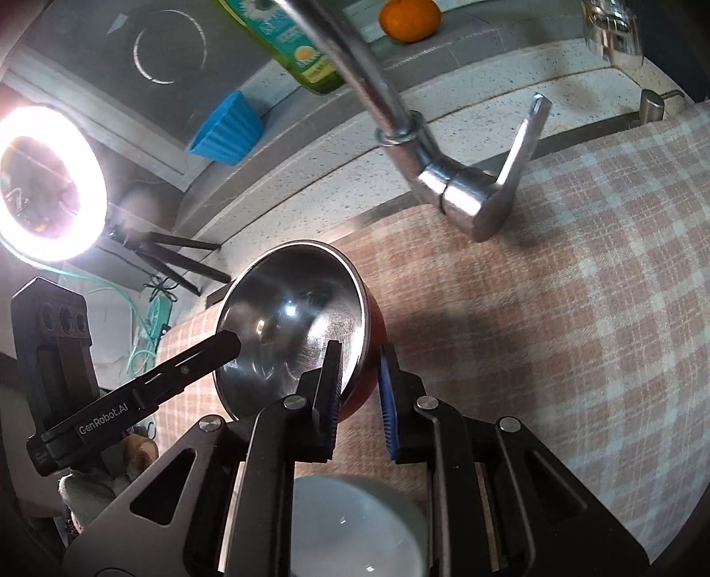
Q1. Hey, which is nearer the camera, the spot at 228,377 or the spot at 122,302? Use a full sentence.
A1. In the depth comparison of the spot at 228,377 and the spot at 122,302, the closer one is the spot at 228,377.

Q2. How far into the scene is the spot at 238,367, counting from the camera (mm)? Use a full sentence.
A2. The spot at 238,367 lies at roughly 158 millimetres from the camera.

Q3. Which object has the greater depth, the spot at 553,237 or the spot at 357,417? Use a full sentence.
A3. Depth comparison of the spot at 553,237 and the spot at 357,417: the farther is the spot at 357,417.

